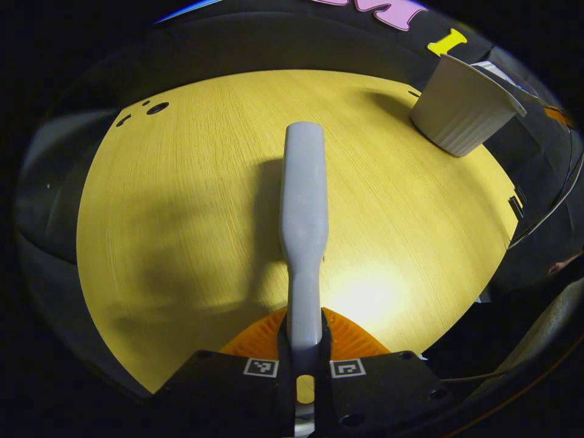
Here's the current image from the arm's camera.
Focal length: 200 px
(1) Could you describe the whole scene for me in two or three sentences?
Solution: A black gripper with orange parts and two small square markers holds a long grey object with a narrow handle-like end, above a light wood tabletop. A grey tub-like container stands near the table's right edge, and the surroundings are mostly dark. Pink and yellow letter shapes are visible on the dark backdrop at the top.
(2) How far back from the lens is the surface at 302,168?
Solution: 5.7 inches
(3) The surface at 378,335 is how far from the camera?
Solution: 6.5 inches
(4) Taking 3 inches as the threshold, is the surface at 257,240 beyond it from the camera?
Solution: yes
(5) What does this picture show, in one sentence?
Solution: It shows a wide-angle view of a gripper holding a grey, handled object over a light wood table with a grey container on it.
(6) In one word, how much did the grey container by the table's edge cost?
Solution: Unknown
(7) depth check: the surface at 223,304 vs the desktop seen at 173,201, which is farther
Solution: the desktop seen at 173,201
